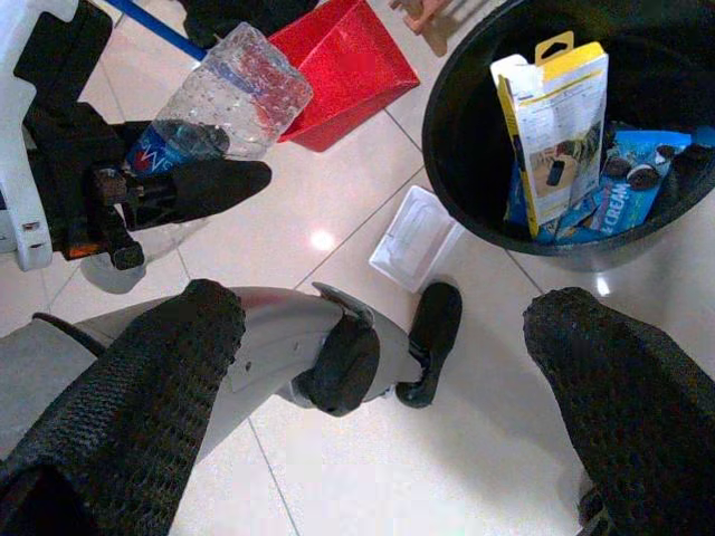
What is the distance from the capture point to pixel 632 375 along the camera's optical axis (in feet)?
0.235

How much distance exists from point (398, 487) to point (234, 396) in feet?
1.641

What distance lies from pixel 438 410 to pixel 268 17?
78.8cm

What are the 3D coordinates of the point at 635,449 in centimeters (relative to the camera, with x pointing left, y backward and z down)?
(-4.4, -6.9, 2.9)

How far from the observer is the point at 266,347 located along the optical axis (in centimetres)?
27.3

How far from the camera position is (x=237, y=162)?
0.252 meters

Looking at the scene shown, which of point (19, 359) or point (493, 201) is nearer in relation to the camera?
point (19, 359)

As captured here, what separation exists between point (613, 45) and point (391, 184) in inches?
14.28

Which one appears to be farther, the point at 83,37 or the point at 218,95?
the point at 218,95

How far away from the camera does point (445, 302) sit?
658 mm

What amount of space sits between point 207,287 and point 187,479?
0.039 metres

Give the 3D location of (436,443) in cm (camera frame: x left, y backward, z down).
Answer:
(-11.8, -63.9, 25.9)

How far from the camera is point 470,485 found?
60.8 cm

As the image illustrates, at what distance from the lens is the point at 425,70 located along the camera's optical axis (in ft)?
2.371

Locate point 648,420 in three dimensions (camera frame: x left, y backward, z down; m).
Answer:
(-0.045, -0.068, 0.024)

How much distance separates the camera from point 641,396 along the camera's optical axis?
0.069 m

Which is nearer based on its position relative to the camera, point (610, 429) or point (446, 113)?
point (610, 429)

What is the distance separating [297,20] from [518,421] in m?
0.775

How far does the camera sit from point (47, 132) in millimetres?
163

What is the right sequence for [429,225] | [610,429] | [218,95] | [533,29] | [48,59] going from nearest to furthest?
1. [610,429]
2. [48,59]
3. [218,95]
4. [533,29]
5. [429,225]

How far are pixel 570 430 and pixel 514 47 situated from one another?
0.460 meters

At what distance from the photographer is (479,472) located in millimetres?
606

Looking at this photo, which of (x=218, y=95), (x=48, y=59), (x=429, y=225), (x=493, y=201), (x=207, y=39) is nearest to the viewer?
(x=48, y=59)
